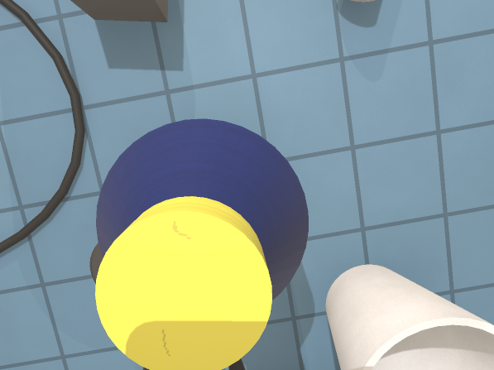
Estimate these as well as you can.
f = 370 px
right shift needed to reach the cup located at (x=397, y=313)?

yep

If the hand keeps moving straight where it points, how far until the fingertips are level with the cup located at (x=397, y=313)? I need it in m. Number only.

0.018

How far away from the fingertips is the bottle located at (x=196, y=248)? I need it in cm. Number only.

9.0

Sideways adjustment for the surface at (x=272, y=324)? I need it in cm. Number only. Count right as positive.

+3.9

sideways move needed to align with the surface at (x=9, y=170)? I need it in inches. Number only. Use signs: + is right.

-4.4

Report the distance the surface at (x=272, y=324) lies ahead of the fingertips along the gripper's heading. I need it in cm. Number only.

8.8

